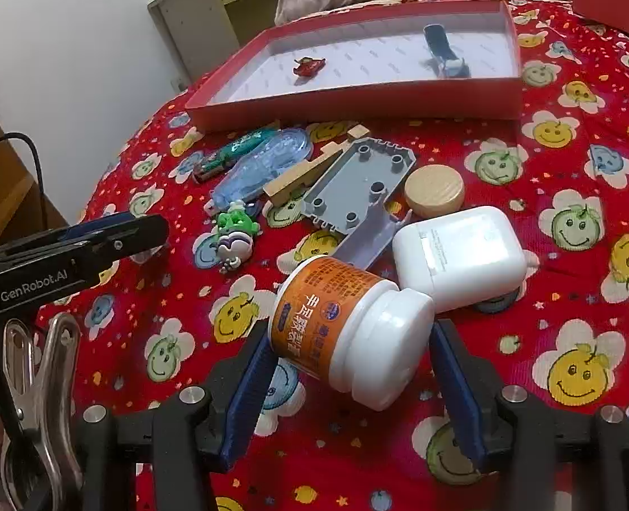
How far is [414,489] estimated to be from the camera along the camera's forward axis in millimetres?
102

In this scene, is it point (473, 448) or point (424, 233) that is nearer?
point (473, 448)

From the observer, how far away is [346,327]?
0.096 metres

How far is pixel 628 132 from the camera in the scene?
0.462ft

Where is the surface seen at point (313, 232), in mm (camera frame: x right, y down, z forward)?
(0, -13, 192)

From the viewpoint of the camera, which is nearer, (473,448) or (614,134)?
(473,448)

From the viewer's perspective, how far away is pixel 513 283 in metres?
0.123

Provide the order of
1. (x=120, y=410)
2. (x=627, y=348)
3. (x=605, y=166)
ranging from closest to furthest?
(x=627, y=348) → (x=605, y=166) → (x=120, y=410)

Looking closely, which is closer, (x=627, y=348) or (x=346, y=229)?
(x=627, y=348)

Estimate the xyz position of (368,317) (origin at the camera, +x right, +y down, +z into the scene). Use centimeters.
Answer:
(1.5, 1.8, 9.7)

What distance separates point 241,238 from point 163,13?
5.416 ft

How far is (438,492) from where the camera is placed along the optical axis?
0.099 metres

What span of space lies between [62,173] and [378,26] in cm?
131.7

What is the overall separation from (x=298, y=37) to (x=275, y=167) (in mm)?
236

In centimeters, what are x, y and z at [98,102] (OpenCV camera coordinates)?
(-92.0, -60.6, 113.7)

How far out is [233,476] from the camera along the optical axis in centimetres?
12.8

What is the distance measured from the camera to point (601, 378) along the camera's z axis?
0.093 metres

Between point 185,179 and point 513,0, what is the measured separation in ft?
1.818

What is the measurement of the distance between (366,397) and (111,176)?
0.380 m

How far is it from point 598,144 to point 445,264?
13.6 cm

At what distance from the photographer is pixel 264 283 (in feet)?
0.596

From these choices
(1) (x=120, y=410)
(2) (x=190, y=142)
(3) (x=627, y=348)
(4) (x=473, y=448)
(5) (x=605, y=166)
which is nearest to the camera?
(4) (x=473, y=448)

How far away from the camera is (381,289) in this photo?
0.337ft
